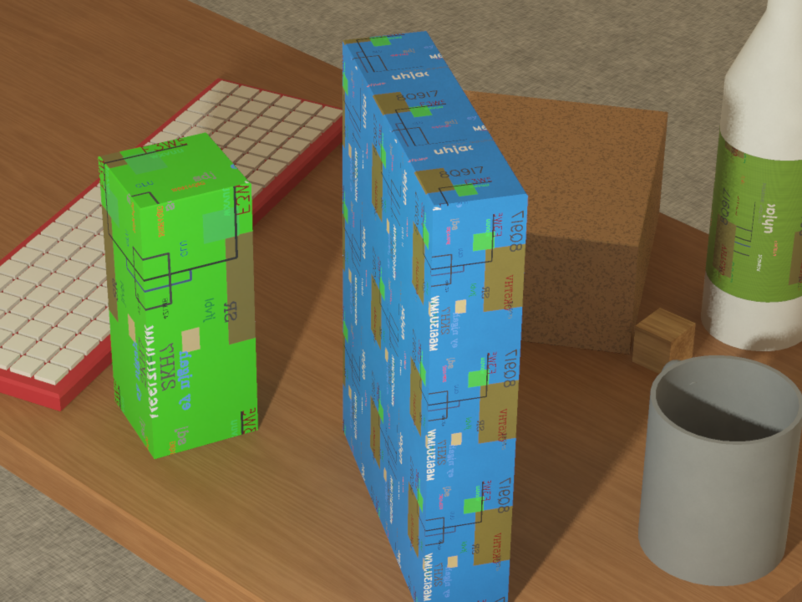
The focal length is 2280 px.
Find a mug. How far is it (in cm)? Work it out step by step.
Position in the image: (717, 484)
Edge pixels: (710, 584), (730, 356)
Size in pixels = sqrt((730 - 710)^2 + (584 - 356)^2) = 229 px
Physical size: about 13.7 cm
Depth = focal length * physical size / size in pixels = 2280 * 13.7 / 229 = 136.4 cm
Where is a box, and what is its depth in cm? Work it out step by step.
Position in the image: (180, 293)
Edge pixels: (172, 139), (193, 447)
Size in pixels = sqrt((193 - 172)^2 + (447 - 139)^2) = 309 px
Physical size: about 19.9 cm
Depth = focal length * physical size / size in pixels = 2280 * 19.9 / 309 = 146.8 cm
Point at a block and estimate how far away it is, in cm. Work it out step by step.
Position in the image: (662, 339)
Edge pixels: (634, 338), (693, 344)
Size in pixels = sqrt((693 - 634)^2 + (344 - 338)^2) = 59 px
Physical size: about 4.0 cm
Depth = focal length * physical size / size in pixels = 2280 * 4.0 / 59 = 154.6 cm
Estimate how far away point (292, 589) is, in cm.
134.9
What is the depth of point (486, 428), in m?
1.258
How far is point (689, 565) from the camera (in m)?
1.353
